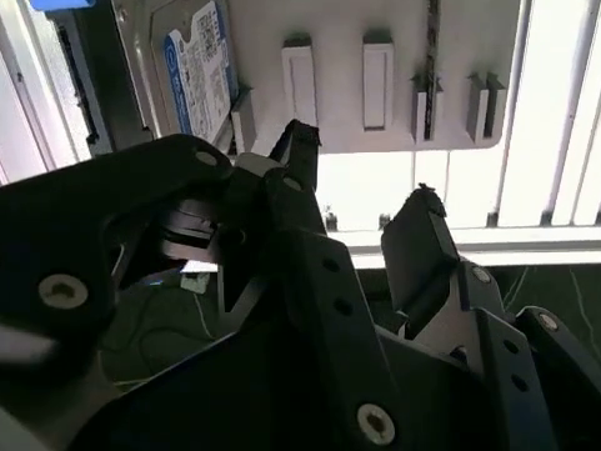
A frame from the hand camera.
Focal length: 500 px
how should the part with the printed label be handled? hold it gently by its edges and don't drop or knock it.
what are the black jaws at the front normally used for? gripping and picking things up
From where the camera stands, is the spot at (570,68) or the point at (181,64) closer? point at (181,64)
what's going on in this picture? a black robot gripper is reaching towards a grey slotted holder with a metal, labelled part in it, on a bright white ribbed surface.
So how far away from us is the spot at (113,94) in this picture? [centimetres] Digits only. 16.4
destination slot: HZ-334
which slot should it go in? slot HZ-334
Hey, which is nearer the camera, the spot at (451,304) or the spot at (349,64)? spot at (451,304)
